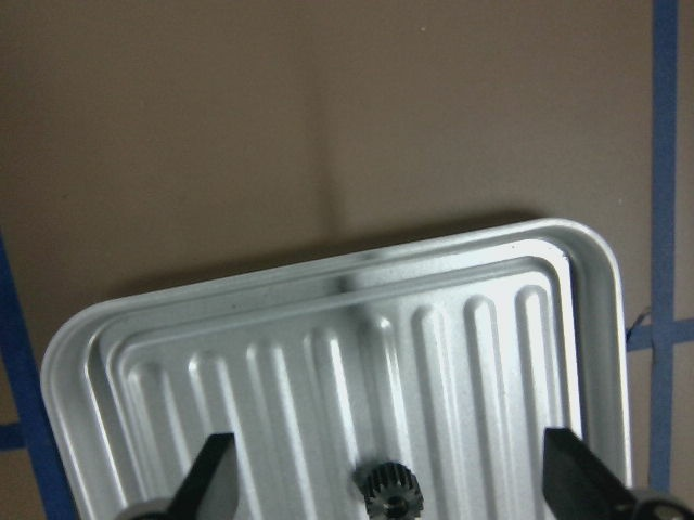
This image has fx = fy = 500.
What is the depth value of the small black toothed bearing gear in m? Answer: 0.186 m
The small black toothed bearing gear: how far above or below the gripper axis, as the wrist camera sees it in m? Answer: Down: 0.030 m
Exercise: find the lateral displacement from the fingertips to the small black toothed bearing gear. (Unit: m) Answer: Right: 0.004 m
